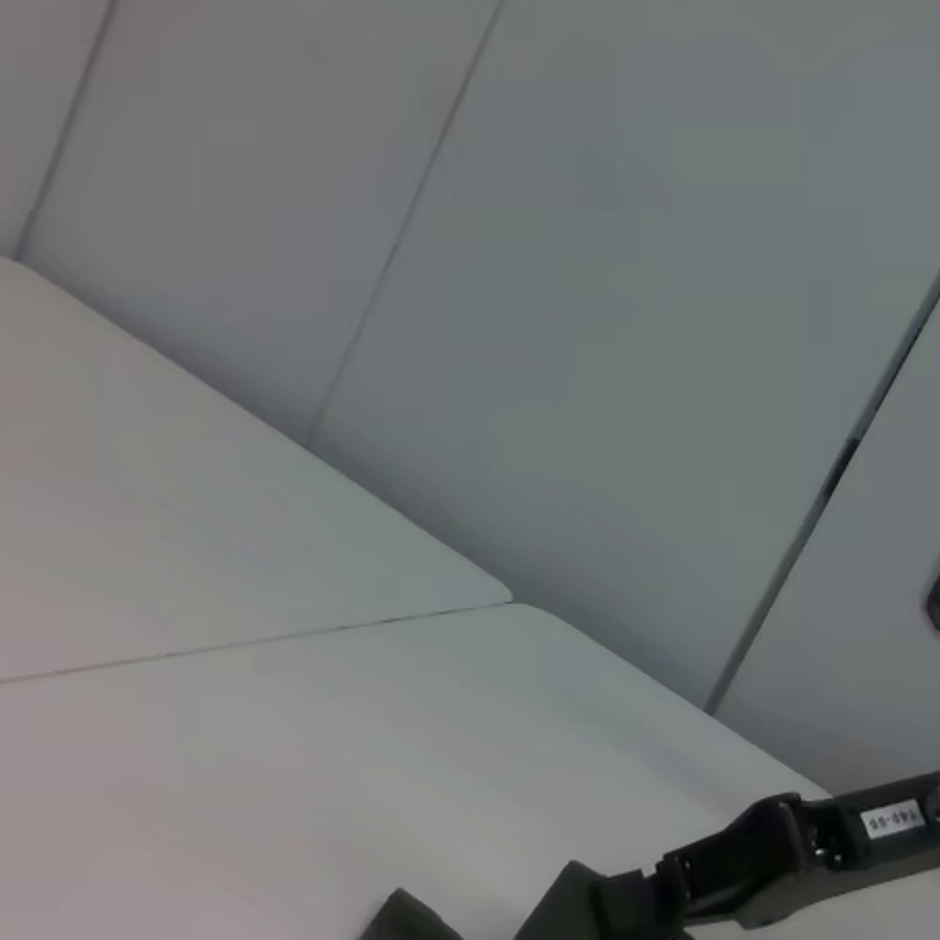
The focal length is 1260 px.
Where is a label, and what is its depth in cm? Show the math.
Pixel: (901, 816)
Edges: (865, 827), (921, 812)
Apparent size = sqrt((921 - 865)**2 + (827 - 812)**2) = 58 px
Physical size ~ 2.1 cm
Distance = focal length * physical size / apparent size = 1260 * 2.1 / 58 = 45.6 cm
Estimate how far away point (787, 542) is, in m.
0.859
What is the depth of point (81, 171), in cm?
113.5
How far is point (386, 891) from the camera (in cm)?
47.9
